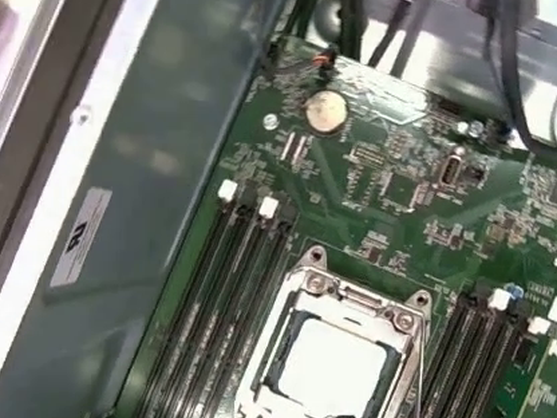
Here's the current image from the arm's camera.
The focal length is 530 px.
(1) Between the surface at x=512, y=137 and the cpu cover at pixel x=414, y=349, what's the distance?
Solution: Around 11.4 cm.
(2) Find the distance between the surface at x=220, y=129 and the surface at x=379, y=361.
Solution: My estimate is 13.3 cm.
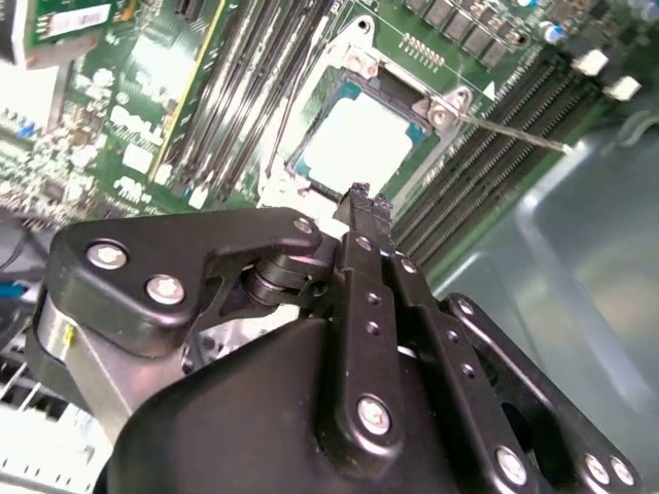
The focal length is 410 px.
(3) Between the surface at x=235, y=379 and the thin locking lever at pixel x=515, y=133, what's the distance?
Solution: Around 13.7 cm.
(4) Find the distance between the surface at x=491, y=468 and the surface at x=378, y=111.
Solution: My estimate is 16.0 cm.
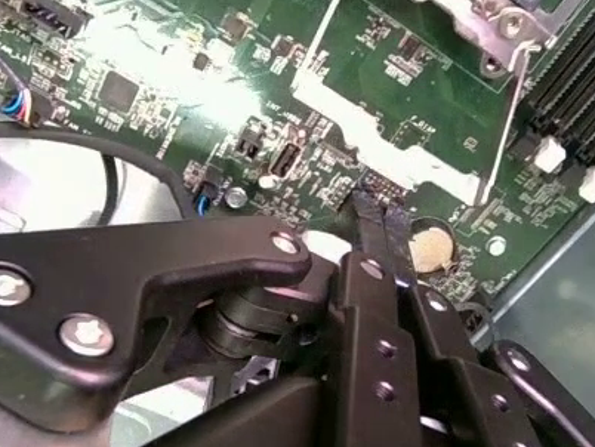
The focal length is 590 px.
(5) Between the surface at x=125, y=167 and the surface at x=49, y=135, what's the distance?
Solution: Around 3.4 cm.
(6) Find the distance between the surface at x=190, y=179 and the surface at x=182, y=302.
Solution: My estimate is 12.5 cm.
